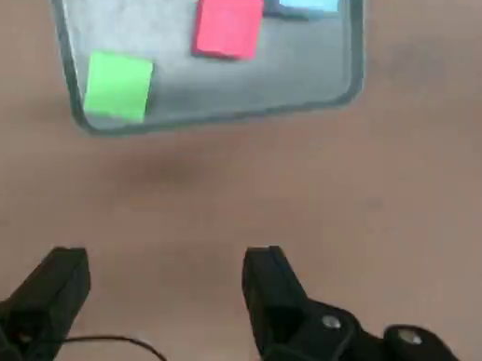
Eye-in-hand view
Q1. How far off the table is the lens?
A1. roughly 0.429 meters

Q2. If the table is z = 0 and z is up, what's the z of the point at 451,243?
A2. roughly 0.000 meters

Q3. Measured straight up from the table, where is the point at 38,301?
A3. roughly 0.338 meters

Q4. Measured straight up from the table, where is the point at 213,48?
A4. roughly 0.063 meters

